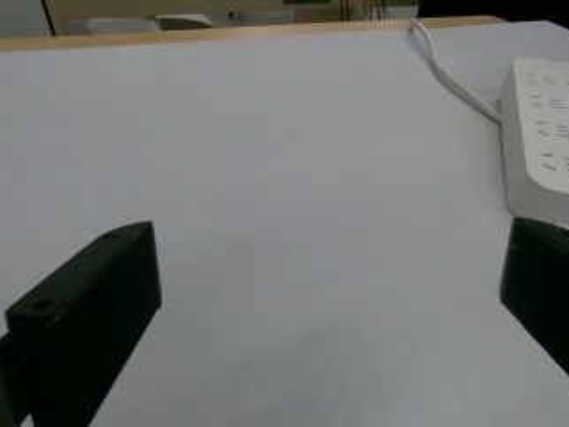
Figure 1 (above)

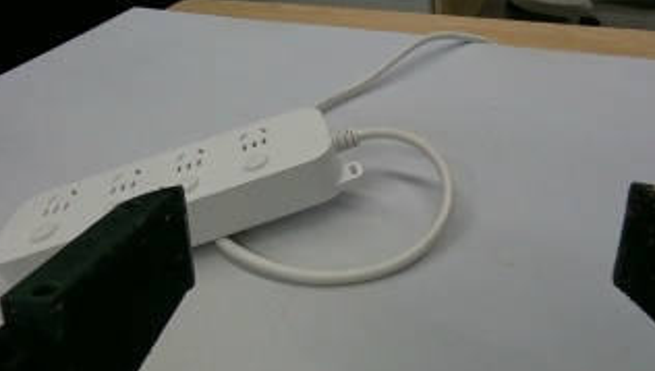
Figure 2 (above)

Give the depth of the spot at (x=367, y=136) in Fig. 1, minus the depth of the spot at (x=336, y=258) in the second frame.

1.9 in.

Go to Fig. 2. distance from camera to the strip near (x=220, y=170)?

About 10.5 in.

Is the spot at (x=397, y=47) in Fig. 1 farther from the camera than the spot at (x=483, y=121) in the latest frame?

Yes.

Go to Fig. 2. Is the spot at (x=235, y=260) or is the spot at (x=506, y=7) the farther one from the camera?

The spot at (x=506, y=7).

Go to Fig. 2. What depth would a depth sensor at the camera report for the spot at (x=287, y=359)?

About 8.5 in.

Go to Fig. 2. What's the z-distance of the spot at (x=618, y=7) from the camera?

About 65.1 in.

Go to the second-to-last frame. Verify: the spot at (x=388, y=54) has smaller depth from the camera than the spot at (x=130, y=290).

No.

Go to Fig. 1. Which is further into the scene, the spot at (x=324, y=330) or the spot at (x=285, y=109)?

The spot at (x=285, y=109).

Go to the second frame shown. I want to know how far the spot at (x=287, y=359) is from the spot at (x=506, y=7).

About 77.1 in.

